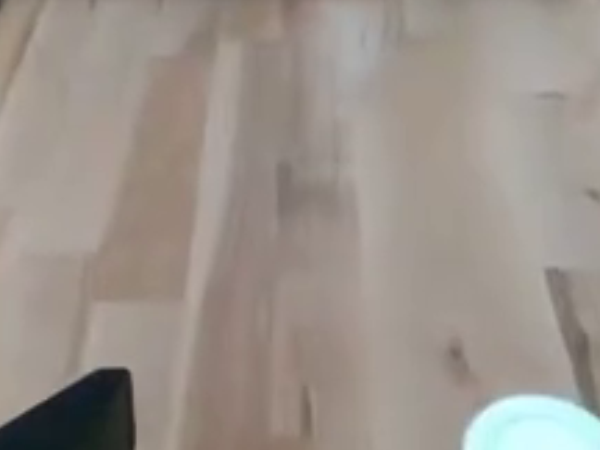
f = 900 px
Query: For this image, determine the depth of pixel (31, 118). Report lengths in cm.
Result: 56.2
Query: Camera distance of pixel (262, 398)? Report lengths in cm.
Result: 39.3
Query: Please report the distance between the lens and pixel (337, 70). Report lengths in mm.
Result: 594
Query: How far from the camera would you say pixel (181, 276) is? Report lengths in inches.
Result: 17.8
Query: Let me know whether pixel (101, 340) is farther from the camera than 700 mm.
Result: Nope.
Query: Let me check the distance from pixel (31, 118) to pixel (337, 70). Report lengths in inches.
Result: 7.8
